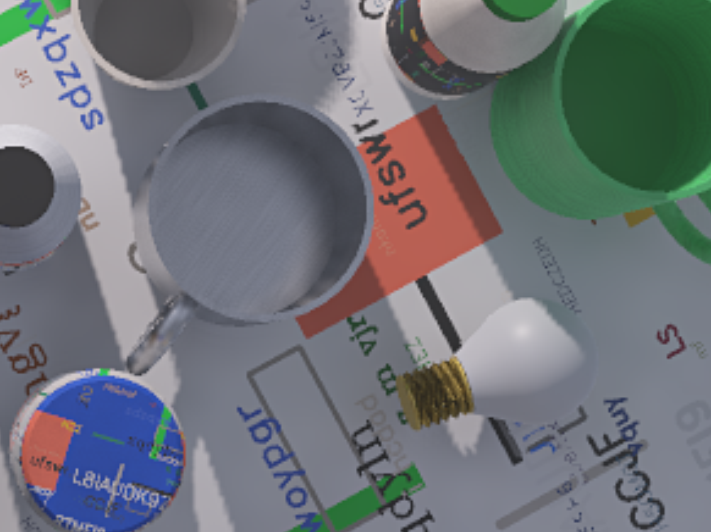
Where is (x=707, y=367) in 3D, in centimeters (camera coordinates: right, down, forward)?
(15.5, 4.5, 104.6)

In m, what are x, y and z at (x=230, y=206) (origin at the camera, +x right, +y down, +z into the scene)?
(-0.053, -0.026, 1.011)

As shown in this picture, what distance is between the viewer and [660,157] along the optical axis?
1043mm

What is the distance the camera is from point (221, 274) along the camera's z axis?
1008 millimetres

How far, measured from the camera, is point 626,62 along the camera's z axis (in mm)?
1042

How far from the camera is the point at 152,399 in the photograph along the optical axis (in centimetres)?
89.0

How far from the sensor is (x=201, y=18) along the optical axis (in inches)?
39.25

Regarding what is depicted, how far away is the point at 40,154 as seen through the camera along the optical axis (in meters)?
0.907

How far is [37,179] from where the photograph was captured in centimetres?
88.7

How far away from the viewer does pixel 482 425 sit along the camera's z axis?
3.373 ft

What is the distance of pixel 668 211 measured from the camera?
101.4 centimetres

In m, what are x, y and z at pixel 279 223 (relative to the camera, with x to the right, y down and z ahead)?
(-0.032, -0.018, 1.014)
